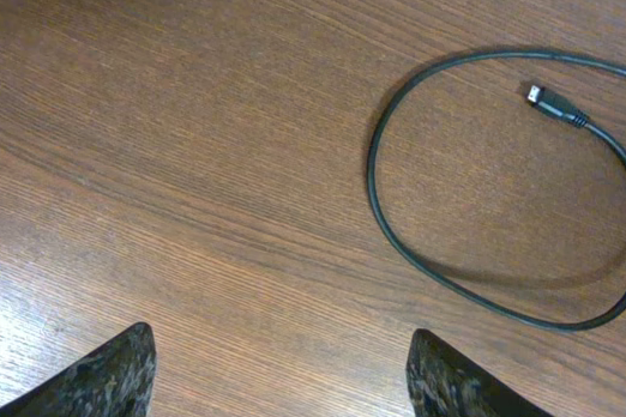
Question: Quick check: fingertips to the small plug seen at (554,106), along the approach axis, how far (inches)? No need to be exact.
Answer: 8 in in the pointing direction.

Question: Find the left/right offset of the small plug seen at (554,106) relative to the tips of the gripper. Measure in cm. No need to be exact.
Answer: My estimate is 19 cm to the right.

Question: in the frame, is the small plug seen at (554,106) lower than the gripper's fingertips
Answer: No.

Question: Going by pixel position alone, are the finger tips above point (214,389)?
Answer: Yes.

